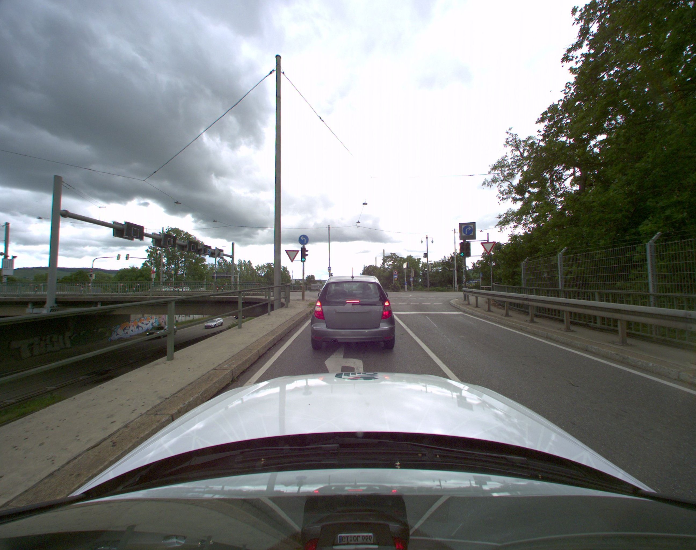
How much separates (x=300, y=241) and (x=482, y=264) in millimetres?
40202

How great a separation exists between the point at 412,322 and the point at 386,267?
6709 cm

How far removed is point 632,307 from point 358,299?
5210 millimetres

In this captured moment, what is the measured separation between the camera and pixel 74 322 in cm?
3155

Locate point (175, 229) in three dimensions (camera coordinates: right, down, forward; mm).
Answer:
(-52432, -12820, 76995)

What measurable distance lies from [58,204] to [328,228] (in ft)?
110

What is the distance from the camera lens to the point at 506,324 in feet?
26.7

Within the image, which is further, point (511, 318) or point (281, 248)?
point (281, 248)

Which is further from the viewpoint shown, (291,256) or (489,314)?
(291,256)

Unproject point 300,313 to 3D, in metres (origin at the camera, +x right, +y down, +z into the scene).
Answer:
(-1.96, 1.47, 9.70)

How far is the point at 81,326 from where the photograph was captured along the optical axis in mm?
32390

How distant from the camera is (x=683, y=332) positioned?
4766 mm

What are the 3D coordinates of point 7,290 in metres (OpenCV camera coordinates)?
(-22.55, 1.10, 17.01)

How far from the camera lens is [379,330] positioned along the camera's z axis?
5066 millimetres

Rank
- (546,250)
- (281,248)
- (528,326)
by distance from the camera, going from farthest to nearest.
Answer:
(546,250)
(281,248)
(528,326)

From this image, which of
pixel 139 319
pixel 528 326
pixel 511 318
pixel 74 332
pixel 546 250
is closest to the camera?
pixel 528 326

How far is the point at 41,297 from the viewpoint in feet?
62.3

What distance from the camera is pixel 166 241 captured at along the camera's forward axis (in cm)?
2622

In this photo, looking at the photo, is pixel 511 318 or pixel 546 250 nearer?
pixel 511 318

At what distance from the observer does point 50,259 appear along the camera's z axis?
1655cm

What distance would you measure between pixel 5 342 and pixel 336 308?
39191 mm

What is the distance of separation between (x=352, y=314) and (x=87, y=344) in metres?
44.5

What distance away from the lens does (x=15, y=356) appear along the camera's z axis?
84.9 ft
